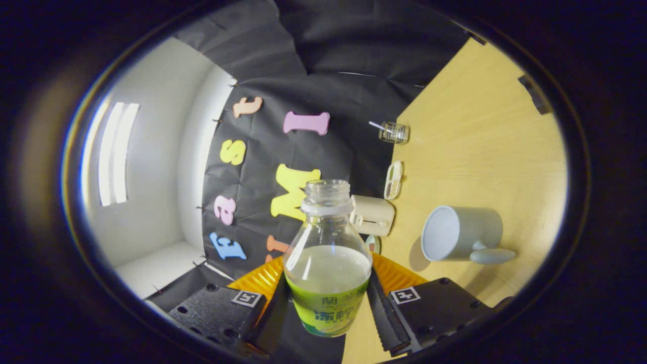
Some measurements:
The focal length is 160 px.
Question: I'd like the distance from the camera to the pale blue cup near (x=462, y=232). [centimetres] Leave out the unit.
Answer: 11.5

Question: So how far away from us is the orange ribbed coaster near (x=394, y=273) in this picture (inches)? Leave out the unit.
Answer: 3.5

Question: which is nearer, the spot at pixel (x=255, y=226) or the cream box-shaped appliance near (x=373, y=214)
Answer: cream box-shaped appliance near (x=373, y=214)

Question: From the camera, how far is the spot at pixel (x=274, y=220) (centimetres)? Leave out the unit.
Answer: 88.0

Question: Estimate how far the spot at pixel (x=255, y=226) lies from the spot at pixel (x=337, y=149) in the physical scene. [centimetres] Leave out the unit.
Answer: 70.8

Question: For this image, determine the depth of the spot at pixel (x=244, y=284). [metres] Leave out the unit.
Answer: 0.073

